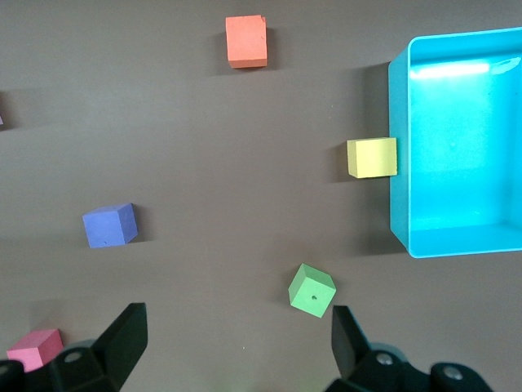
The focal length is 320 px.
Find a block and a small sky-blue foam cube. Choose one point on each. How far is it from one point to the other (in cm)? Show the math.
Block: pixel (312, 289), depth ≈ 54.3 cm
Small sky-blue foam cube: pixel (111, 224), depth ≈ 52.6 cm
Offset in the image plane ≈ 35.8 cm
Depth offset = 54.3 - 52.6 = 1.7 cm
Straight-line distance = √(offset in the image plane² + depth offset²) = √(35.8² + 1.7²) = 35.8 cm
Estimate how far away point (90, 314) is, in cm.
62.2
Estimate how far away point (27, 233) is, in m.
0.592
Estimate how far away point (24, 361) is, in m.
0.577
